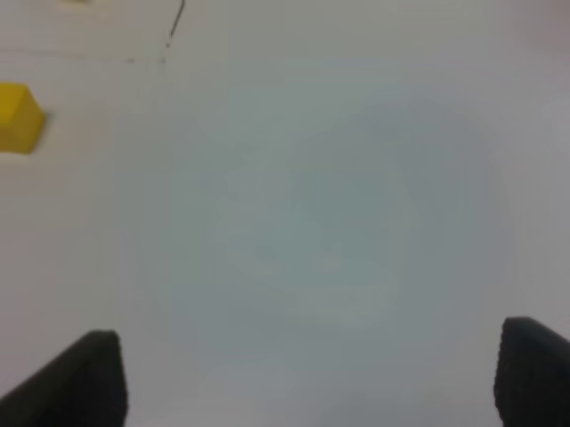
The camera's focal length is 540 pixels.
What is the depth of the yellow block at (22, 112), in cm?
40.9
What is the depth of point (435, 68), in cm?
50.2
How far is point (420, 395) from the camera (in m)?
0.342
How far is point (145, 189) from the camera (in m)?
0.414
